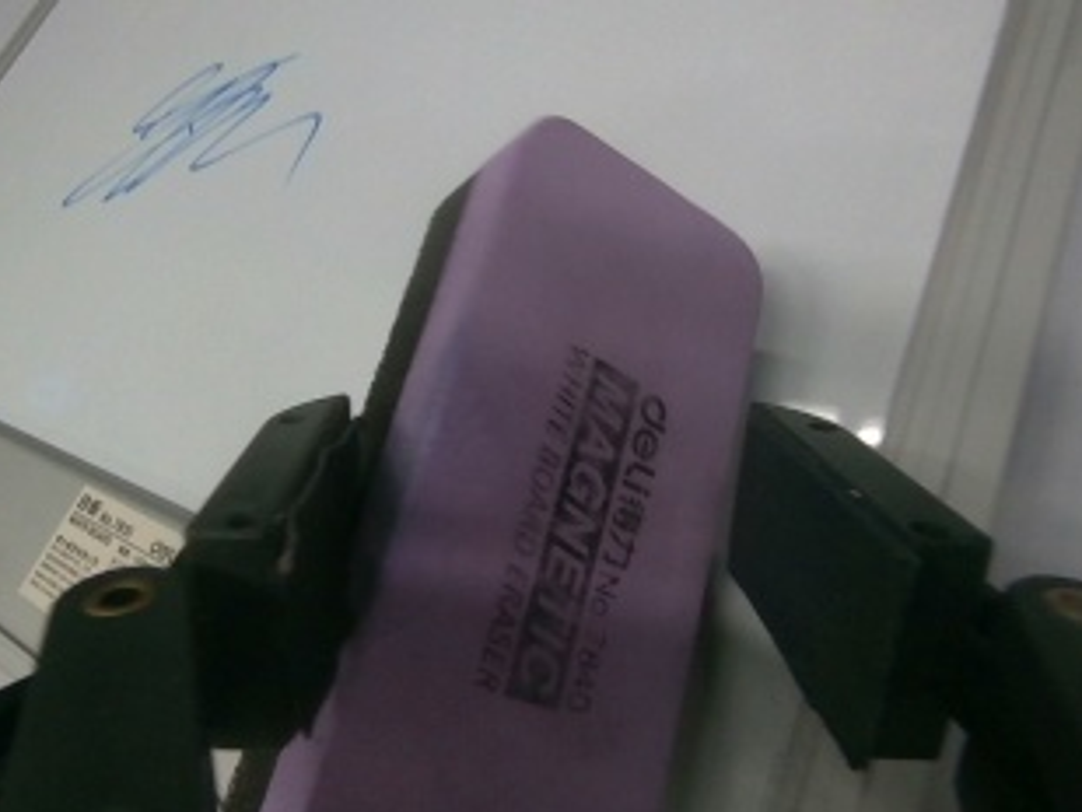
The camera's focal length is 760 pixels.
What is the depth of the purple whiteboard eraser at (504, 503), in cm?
9.8
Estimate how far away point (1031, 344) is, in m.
0.120
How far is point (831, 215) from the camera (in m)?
0.146
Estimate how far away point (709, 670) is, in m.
0.121
